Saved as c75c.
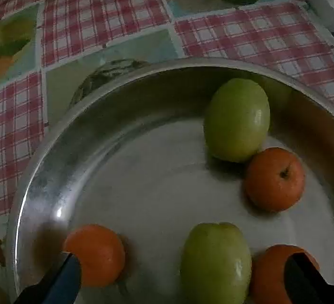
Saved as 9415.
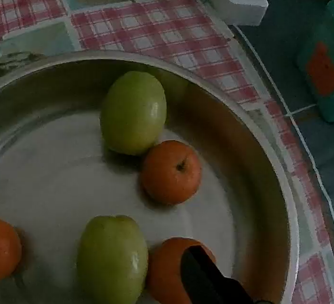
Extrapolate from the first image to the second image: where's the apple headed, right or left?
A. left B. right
A. left
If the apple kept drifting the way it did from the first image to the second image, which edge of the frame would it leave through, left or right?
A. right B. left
B. left
